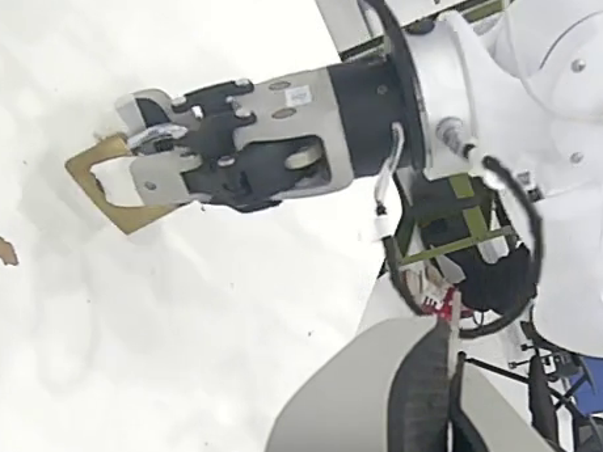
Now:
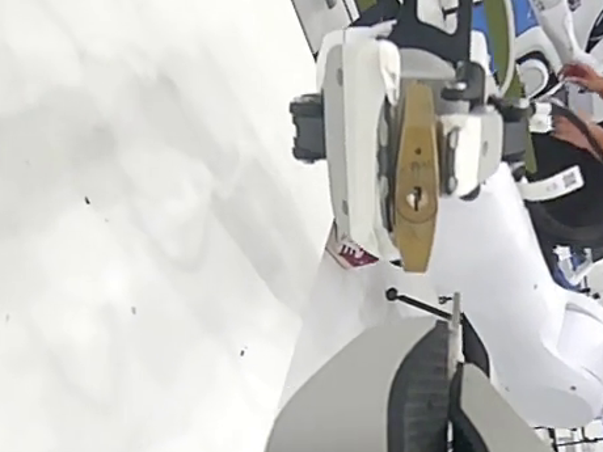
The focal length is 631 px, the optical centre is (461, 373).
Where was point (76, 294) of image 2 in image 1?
[197, 262]
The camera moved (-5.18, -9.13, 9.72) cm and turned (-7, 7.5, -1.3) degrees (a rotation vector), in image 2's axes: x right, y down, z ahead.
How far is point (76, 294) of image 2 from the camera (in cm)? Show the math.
In image 1: (197, 262)
Lens distortion: too large to triangulate
Depth ≈ 27.9 cm
